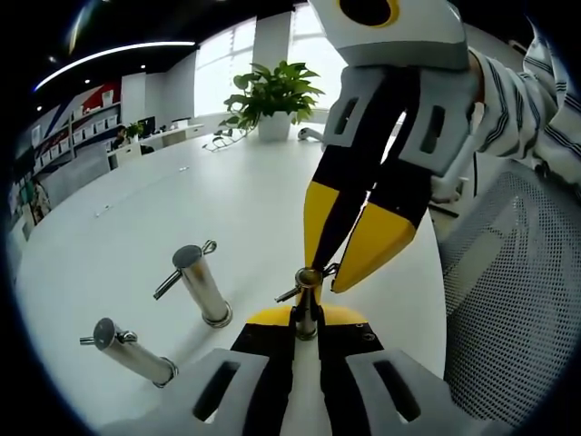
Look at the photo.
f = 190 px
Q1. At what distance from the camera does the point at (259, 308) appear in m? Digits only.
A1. 0.138

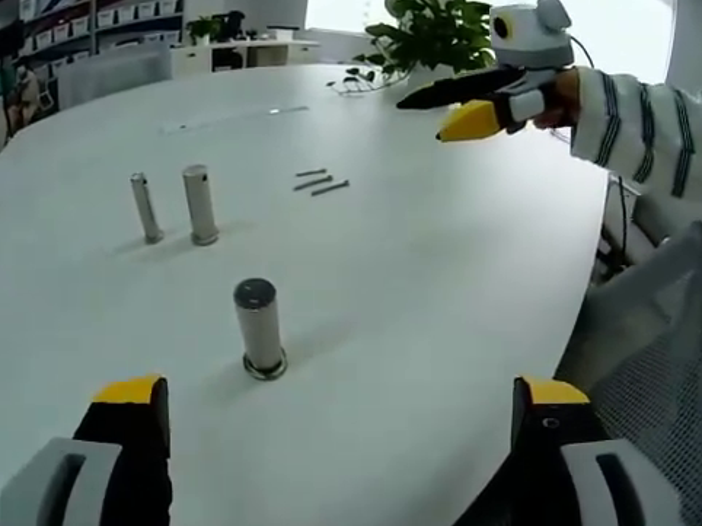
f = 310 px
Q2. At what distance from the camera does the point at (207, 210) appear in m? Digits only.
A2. 0.223

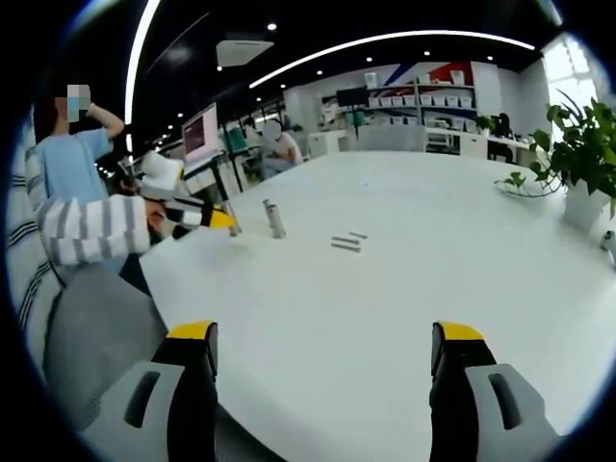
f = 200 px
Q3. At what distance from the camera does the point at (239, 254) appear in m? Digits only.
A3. 0.369

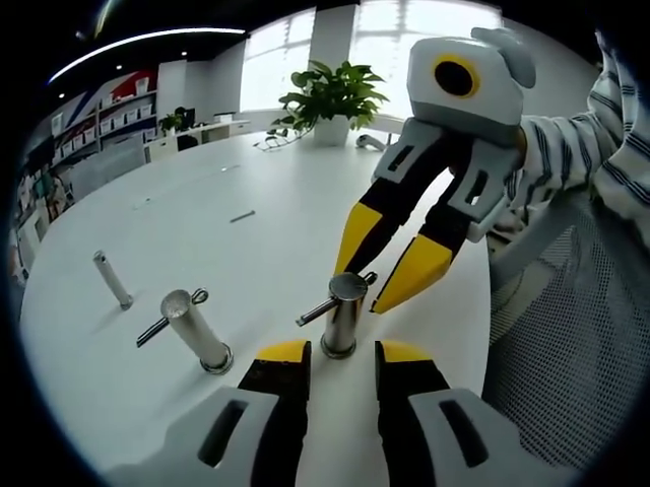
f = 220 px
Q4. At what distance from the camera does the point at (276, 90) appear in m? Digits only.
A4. 2.693

